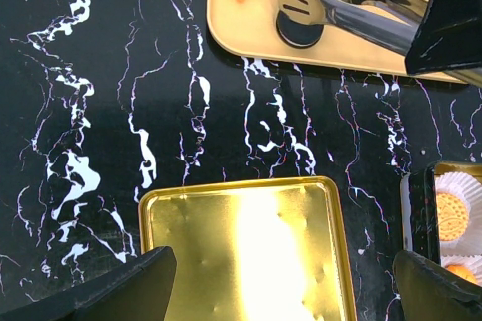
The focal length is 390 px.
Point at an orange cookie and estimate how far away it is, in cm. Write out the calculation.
Position in the image: (451, 209)
Opposite edges: (451, 194), (455, 239)
Span in the image = sqrt((455 - 451)^2 + (239 - 194)^2) = 45 px
True span: about 4.4 cm
Depth = focal length * true span / span in the image = 390 * 4.4 / 45 = 38.1 cm
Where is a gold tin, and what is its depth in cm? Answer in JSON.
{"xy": [262, 314], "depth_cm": 34.0}
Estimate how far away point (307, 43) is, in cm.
37.4
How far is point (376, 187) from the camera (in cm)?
38.3
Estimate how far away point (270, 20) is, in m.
0.376
